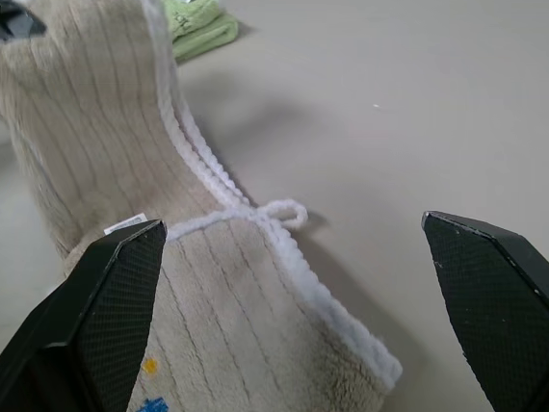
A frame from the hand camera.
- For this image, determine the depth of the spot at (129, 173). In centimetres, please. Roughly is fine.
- around 24 cm
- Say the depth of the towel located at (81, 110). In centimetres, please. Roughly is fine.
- around 22 cm
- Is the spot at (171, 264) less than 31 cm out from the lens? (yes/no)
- yes
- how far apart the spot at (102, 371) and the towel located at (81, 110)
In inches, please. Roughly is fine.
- around 8 in
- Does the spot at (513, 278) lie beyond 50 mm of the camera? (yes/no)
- yes
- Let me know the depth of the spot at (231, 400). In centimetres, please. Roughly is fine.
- around 13 cm
